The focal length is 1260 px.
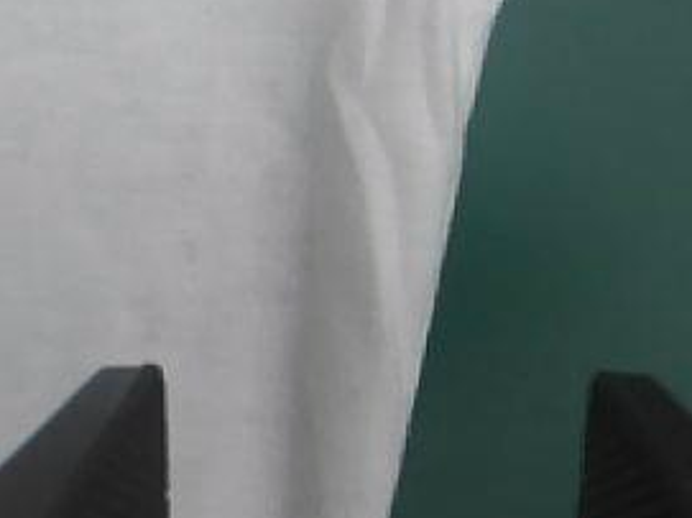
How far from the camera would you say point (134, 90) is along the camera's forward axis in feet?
0.611

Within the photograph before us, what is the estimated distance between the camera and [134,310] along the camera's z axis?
0.190 meters

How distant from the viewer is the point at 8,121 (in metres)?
0.186

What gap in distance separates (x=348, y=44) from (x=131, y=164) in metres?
0.037

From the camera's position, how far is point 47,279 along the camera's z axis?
19.0cm

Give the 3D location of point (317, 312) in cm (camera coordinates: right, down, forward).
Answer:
(-0.4, 0.8, 19.0)

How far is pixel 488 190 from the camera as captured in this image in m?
0.192

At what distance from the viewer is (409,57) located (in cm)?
18.5

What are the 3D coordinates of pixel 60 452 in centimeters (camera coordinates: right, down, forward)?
(-2.2, 1.5, 10.1)

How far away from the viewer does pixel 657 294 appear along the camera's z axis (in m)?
0.196

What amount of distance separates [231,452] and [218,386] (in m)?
0.010

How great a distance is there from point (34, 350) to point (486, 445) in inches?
2.75

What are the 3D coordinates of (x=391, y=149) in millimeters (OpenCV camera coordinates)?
(7, -16, 187)

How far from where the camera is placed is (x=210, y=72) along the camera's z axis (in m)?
0.186

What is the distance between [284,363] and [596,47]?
67 millimetres

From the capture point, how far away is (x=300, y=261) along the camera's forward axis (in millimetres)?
189

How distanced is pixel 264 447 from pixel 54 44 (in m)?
0.068
